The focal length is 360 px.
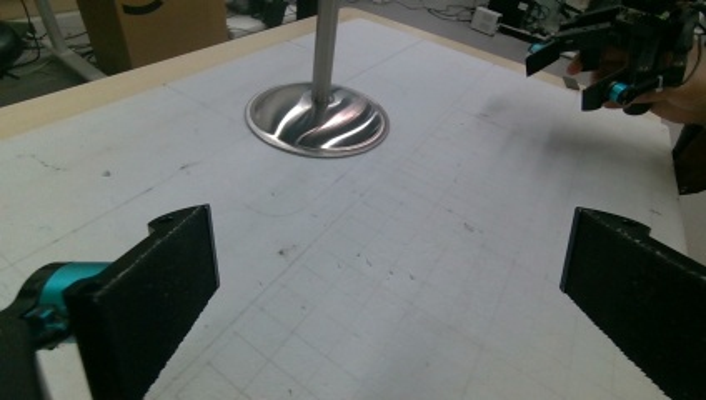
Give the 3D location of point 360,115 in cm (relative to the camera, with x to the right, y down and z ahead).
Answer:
(0.8, -8.9, 38.0)

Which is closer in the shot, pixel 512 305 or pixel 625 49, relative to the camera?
pixel 512 305

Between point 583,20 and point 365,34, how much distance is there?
0.32 m

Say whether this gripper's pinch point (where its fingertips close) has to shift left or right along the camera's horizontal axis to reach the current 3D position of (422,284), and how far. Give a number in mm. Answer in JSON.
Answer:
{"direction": "right", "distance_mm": 36}

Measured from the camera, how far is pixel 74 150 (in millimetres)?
286

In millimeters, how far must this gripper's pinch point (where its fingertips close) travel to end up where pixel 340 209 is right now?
167

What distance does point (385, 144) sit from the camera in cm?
35.8

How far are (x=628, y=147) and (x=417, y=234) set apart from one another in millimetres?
331

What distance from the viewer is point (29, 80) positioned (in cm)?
146.8

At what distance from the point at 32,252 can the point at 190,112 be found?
0.18 metres

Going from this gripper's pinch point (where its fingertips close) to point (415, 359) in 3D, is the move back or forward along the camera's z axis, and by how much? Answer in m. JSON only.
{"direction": "forward", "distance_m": 0.087}

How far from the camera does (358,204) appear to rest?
0.942ft

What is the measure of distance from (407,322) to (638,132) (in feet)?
1.46

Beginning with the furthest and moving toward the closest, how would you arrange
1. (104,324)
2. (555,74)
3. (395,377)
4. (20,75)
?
(20,75) → (555,74) → (395,377) → (104,324)

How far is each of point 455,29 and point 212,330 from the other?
3226 mm

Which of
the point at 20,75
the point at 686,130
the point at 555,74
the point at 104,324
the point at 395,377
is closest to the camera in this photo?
the point at 104,324

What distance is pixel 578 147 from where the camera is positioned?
40.8 centimetres

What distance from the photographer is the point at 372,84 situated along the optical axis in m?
0.45

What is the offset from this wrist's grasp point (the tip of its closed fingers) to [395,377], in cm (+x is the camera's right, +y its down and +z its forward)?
(1.3, 8.7, 7.8)

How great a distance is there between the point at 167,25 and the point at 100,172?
155.0 centimetres

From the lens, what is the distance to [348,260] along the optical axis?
0.803ft

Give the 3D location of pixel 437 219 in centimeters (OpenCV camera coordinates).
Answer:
(6.7, 1.5, 28.8)

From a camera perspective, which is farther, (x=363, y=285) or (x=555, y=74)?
(x=555, y=74)

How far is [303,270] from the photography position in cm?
23.3

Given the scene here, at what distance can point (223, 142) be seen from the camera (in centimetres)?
32.2

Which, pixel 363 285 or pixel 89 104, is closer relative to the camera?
pixel 363 285

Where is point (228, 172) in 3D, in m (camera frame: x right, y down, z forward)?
(-0.101, -0.022, 0.293)
